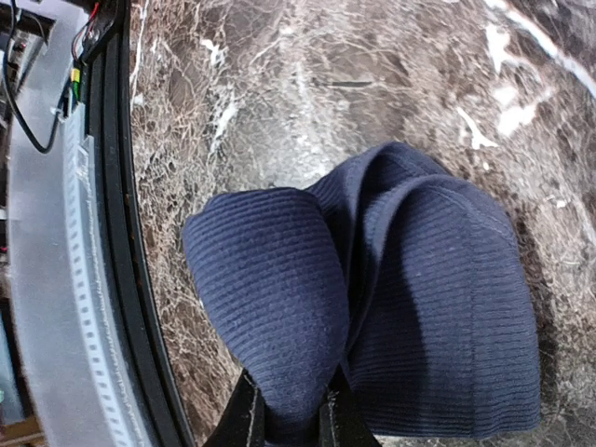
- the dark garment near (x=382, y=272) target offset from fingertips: Right 3 centimetres, up 3 centimetres, forward 2 centimetres
